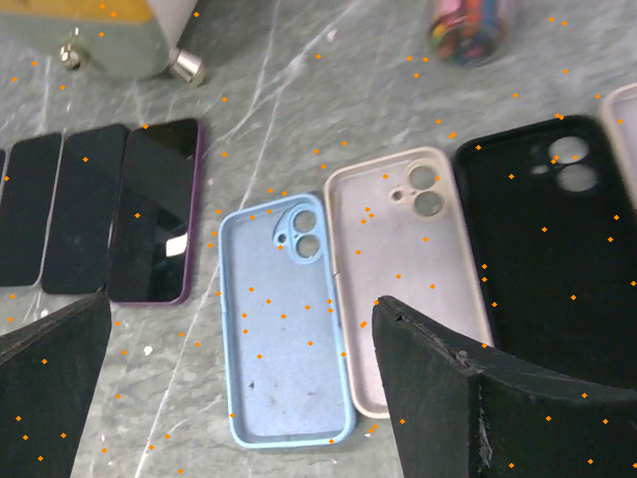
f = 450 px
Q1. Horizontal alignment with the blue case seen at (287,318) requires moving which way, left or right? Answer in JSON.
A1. {"value": "right"}

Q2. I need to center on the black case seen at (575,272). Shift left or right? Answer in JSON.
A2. {"value": "right"}

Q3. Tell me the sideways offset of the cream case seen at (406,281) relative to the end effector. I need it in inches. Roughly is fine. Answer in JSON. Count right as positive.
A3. {"right_in": 4}

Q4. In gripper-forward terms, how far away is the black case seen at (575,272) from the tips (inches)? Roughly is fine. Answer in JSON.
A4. {"value_in": 2}

